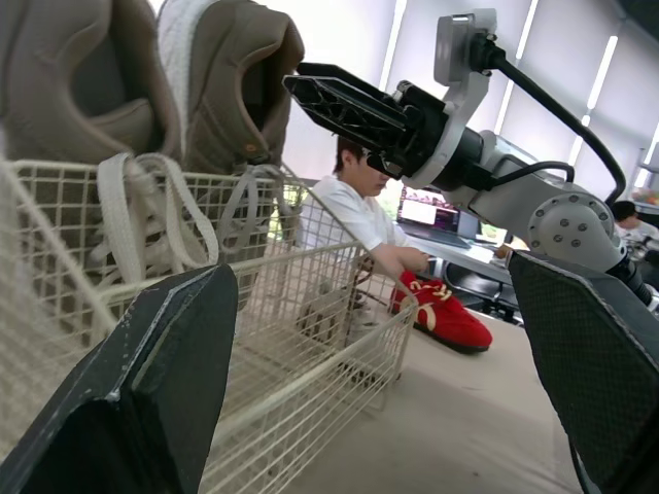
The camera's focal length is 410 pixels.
Q: I'm checking: the spot at (178,331) further than 4.9 cm from the camera?
A: Yes
Q: distance camera the spot at (341,314)
Answer in centimetres.
A: 45.1 cm
Q: What's the camera's distance to the spot at (377,161), in centimetres?
A: 28.7 cm
Q: Tell me the distance from the viewpoint to the spot at (350,401). Answer in centimetres.
A: 37.9 cm
Q: Work out how far the spot at (472,43) is from the spot at (178,331). Answer in centimetres.
A: 24.5 cm
Q: 52 cm: is the spot at (472,43) farther than that from the camera?
A: No
Q: Tell me how far into the scene the spot at (349,74) sits, measured from the camera. Answer in centimetres.
A: 25.4 cm
Q: Looking at this photo, what's the depth of the spot at (184,77), in centimetres?
A: 27.5 cm
